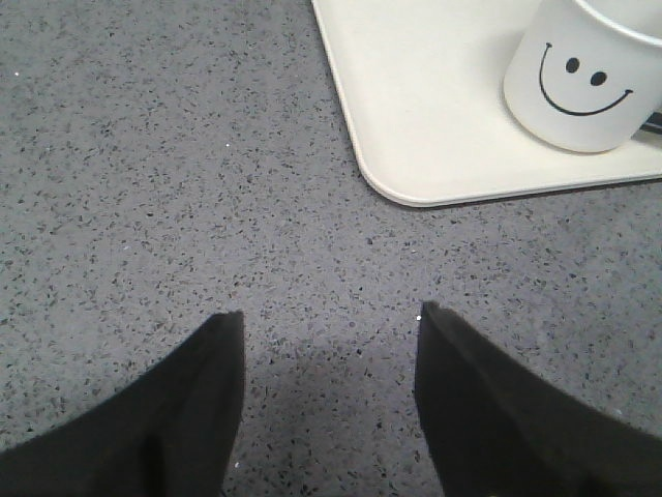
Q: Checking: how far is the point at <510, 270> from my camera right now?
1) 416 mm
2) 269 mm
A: 2
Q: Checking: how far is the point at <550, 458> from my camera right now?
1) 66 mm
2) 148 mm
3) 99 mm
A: 1
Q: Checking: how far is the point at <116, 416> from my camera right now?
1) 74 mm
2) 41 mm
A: 1
